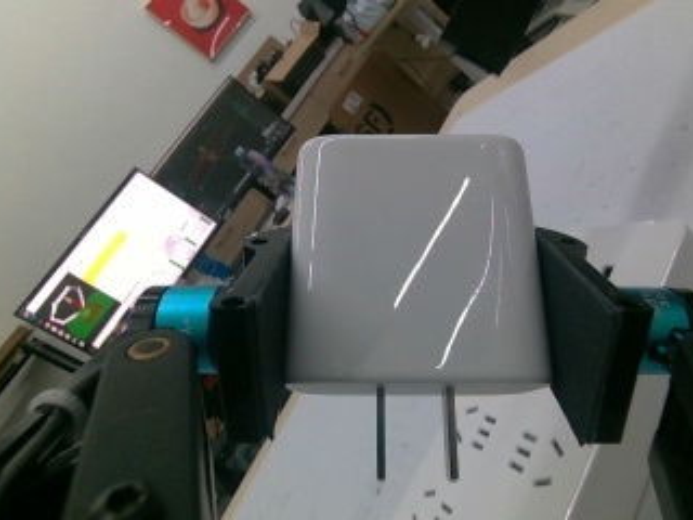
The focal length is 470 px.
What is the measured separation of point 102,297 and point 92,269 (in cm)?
9.7

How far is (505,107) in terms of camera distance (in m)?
0.487

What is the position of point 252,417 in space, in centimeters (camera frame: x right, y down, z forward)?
(-1.6, 2.6, 8.0)

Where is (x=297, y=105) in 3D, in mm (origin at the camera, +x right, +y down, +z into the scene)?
(-273, -879, 2683)

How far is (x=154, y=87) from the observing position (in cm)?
279.5

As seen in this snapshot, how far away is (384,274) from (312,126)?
2.699 meters

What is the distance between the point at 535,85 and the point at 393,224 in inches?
17.04

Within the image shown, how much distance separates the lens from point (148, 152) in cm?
277.9

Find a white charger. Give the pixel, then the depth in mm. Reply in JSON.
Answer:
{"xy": [412, 269], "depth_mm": 96}

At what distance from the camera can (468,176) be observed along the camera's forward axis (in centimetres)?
9.8

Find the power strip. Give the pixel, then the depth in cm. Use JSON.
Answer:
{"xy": [514, 456], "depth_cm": 18.5}

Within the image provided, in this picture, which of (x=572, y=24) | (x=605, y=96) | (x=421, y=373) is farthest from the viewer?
(x=572, y=24)

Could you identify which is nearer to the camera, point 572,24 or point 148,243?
point 572,24

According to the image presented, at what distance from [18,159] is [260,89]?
4.465 ft

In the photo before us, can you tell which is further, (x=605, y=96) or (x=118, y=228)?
(x=118, y=228)

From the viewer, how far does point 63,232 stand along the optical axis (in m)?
2.635

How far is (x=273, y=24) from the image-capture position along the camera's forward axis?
9.929 feet

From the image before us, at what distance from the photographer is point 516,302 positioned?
9.1 cm

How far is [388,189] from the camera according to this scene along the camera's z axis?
99mm
